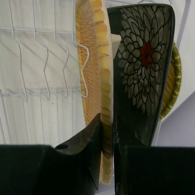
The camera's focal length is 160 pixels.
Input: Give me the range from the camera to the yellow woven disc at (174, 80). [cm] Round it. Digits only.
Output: 20
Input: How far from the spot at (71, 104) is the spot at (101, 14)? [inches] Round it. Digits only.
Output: 11
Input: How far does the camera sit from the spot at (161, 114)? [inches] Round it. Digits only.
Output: 9
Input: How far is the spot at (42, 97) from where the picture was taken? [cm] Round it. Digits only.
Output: 34
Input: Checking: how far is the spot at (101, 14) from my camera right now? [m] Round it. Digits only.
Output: 0.10
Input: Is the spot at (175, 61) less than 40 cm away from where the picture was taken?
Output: Yes
